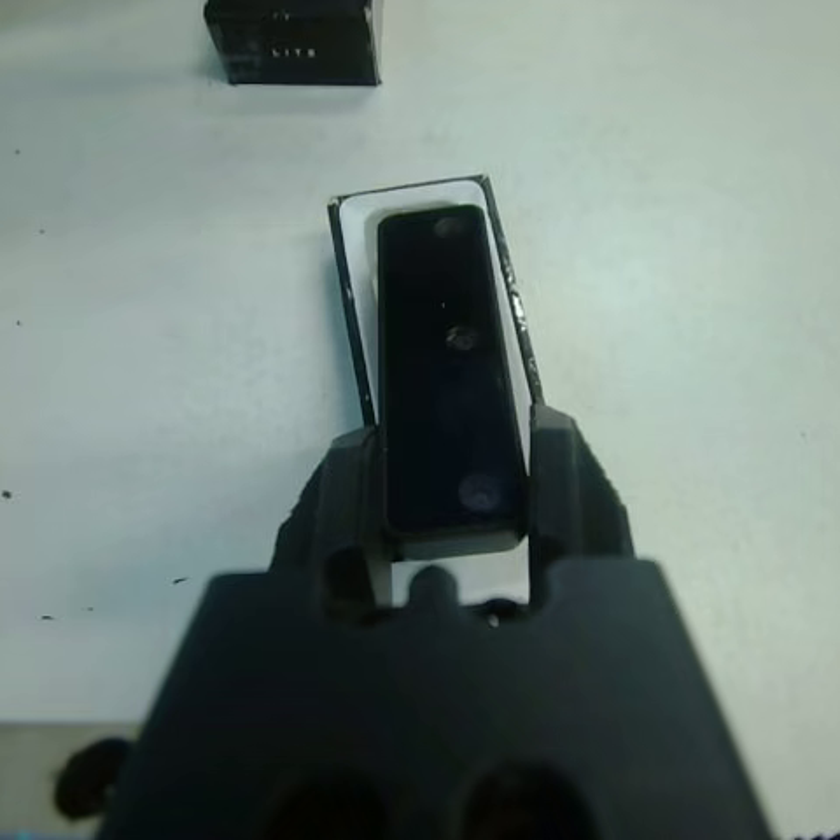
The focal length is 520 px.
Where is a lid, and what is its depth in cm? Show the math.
Pixel: (293, 41)
Opposite edges: (214, 43), (378, 43)
Size in the image = 378 - 214 = 164 px
Real size ≈ 5.5 cm
Depth = focal length · real size / size in the image = 520 · 5.5 / 164 = 17.4 cm
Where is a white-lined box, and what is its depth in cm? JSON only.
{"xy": [363, 286], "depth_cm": 14.6}
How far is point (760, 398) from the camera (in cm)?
16.7
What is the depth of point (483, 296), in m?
0.13
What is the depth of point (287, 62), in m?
0.18
